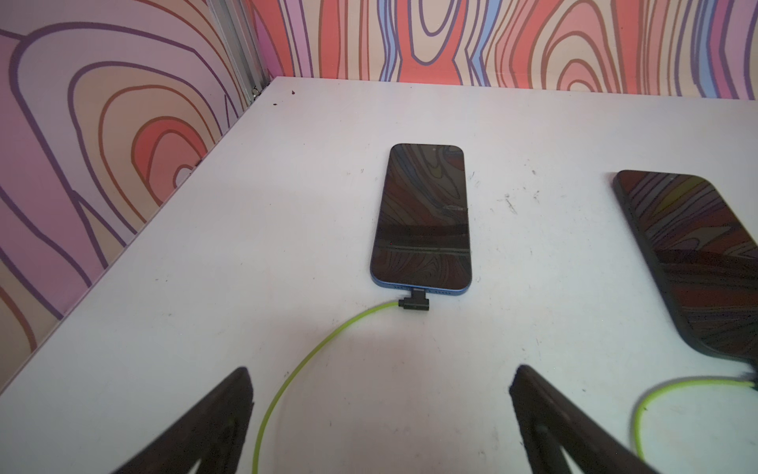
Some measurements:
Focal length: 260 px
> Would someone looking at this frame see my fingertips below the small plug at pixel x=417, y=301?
yes
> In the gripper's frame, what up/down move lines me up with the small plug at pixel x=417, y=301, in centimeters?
2.6 down
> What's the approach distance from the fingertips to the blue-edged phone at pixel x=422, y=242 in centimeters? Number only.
11.1
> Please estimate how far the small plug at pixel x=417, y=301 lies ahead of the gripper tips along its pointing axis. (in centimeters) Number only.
7.2
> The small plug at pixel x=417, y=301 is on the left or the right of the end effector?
right
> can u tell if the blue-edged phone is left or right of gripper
right
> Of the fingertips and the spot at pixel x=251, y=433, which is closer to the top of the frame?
the fingertips
